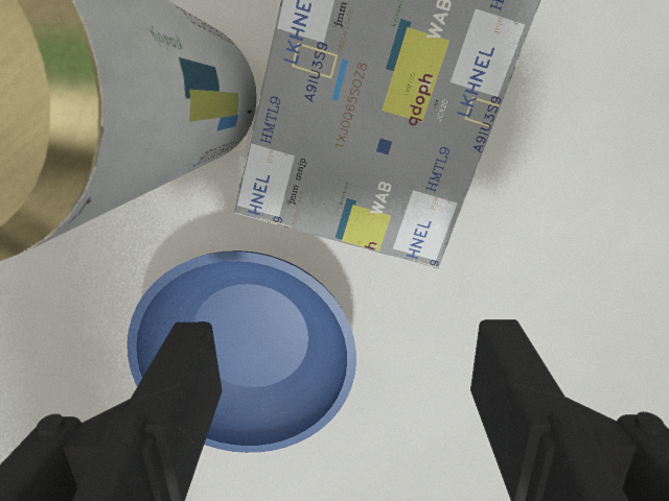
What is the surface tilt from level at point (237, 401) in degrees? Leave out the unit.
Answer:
35
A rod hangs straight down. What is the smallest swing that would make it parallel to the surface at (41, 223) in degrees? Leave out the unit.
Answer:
45
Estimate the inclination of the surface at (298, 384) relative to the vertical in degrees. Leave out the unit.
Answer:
56
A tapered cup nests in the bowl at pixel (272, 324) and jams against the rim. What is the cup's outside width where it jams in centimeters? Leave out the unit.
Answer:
9
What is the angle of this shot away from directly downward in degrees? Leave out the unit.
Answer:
18
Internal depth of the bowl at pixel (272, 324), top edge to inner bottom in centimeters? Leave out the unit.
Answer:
2
